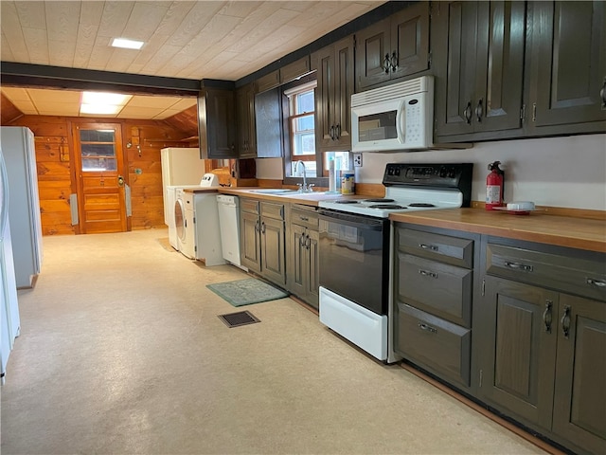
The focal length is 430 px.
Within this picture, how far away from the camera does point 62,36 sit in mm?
3299

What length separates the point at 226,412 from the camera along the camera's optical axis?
2.06 m

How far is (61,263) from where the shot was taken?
535 centimetres

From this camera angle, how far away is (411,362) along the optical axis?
8.11 ft

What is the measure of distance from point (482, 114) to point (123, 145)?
728cm

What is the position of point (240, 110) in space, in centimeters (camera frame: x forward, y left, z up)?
(518, 75, 142)

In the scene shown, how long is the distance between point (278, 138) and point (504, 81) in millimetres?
3170

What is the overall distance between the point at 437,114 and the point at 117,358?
96.0 inches

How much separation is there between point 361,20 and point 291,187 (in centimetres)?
215

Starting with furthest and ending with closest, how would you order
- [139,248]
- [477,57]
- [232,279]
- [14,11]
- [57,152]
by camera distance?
[57,152] > [139,248] > [232,279] > [14,11] > [477,57]

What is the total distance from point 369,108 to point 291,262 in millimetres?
1456

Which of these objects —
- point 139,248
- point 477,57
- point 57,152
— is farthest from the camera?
point 57,152

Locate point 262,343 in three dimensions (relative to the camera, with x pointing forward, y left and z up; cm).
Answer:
(286, 27, -78)

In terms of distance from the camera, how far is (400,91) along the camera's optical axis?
2.61m

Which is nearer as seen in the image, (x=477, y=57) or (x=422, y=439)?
(x=422, y=439)

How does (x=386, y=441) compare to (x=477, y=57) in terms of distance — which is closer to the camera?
(x=386, y=441)

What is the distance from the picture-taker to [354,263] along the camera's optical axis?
2639mm

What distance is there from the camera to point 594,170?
200 centimetres

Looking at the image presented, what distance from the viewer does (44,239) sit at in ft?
23.6

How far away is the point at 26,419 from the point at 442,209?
93.5 inches

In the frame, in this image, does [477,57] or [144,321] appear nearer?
[477,57]

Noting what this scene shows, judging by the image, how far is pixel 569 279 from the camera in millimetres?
1531

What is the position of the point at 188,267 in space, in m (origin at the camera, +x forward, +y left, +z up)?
(5.05, 1.35, -0.48)
